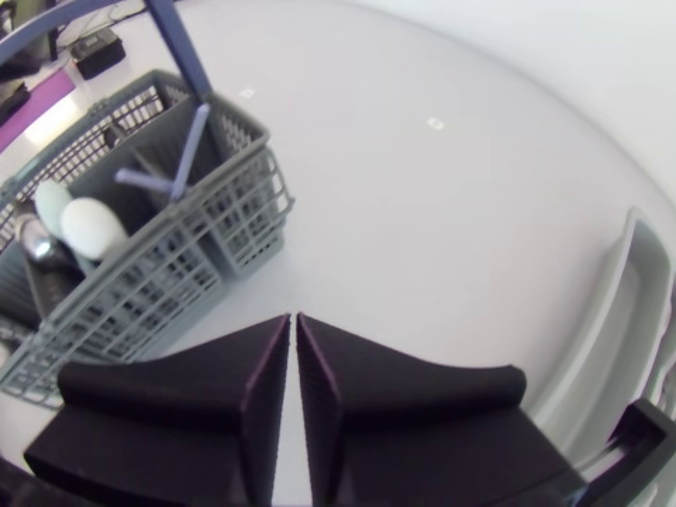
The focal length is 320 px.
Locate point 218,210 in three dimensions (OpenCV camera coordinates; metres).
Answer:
(-0.068, -0.024, 0.173)

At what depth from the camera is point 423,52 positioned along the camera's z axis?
16.81 inches

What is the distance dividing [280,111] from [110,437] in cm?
36.2

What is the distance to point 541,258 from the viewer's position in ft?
0.863

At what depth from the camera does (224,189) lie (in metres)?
0.165

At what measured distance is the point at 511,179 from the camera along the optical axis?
1.004ft

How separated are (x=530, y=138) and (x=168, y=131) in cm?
40.3

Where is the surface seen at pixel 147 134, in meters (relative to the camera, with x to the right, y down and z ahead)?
(-0.121, -0.077, 0.170)

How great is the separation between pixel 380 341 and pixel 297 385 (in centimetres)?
6.7

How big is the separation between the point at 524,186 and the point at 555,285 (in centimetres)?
11.4

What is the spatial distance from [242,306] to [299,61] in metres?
0.357

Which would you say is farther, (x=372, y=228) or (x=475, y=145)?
(x=475, y=145)

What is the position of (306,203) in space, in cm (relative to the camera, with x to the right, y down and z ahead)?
(-2.8, -4.4, 28.0)

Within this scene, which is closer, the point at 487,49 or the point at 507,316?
the point at 507,316

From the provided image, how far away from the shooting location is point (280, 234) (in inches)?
9.44

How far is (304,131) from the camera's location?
1.063ft

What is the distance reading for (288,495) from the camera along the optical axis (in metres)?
0.172

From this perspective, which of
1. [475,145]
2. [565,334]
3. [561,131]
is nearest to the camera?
[565,334]

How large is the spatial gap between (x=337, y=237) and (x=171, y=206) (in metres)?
0.145

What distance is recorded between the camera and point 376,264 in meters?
0.256

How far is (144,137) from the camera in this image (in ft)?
0.553

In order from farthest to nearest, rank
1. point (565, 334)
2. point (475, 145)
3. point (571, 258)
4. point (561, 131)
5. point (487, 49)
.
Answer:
1. point (487, 49)
2. point (561, 131)
3. point (475, 145)
4. point (571, 258)
5. point (565, 334)

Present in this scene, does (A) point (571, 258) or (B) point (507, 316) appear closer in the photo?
(B) point (507, 316)
